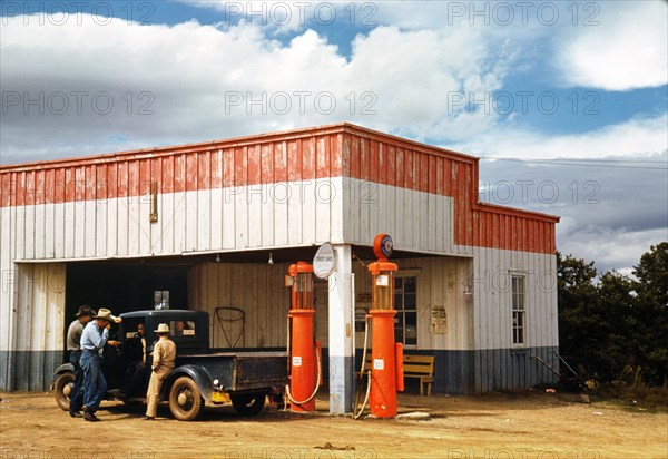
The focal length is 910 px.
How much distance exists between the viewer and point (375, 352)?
16.6 meters

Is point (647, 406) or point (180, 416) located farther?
point (647, 406)

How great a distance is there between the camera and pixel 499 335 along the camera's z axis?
22.4 meters

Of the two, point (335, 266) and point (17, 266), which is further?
point (17, 266)

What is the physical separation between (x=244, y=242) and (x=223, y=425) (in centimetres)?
454

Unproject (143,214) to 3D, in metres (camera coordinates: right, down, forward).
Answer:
(-4.27, -0.34, 20.34)

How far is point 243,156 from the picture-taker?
62.0 feet

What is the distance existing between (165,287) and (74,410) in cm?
1068

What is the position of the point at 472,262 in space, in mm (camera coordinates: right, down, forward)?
(3274, 776, 21500)

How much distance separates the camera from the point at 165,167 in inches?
794

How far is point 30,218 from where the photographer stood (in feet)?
73.5

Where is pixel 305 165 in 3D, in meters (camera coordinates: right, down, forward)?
(-0.56, -1.26, 17.89)

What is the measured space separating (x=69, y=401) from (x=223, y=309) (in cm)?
726

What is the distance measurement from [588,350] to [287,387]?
502 inches

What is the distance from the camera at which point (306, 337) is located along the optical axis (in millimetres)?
17234

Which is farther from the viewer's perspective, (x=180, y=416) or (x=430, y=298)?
(x=430, y=298)

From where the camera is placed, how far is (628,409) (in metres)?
20.4

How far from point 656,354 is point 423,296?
864 cm

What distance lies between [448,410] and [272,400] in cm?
373

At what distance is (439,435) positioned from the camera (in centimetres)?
1438

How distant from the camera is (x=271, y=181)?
60.4 feet
